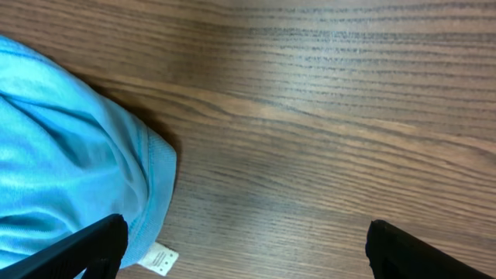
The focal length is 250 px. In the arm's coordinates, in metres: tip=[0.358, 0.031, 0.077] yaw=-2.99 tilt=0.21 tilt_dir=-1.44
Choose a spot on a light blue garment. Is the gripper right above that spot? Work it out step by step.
Light blue garment: pixel (88, 163)
Where the gripper would land: (246, 157)
Error right in the image: about -0.105 m
Error up in the image: about -0.001 m
Image right, in the arm's axes = (cos(yaw), sin(yaw)) = (cos(-2.99), sin(-2.99)) = (-0.989, -0.151)
Image up, in the arm's axes = (-sin(yaw), cos(yaw)) = (0.151, -0.989)
Move = error right * image right + error up * image up = -0.105 * (-0.989, -0.151) + (-0.001) * (0.151, -0.989) = (0.104, 0.017) m
Target = tip + move = (0.358, 0.031) + (0.104, 0.017) = (0.462, 0.048) m
Length of the move = sqrt(0.104^2 + 0.017^2) = 0.105 m
Lined up (within 0.02 m)? 0.105 >= 0.02, so no
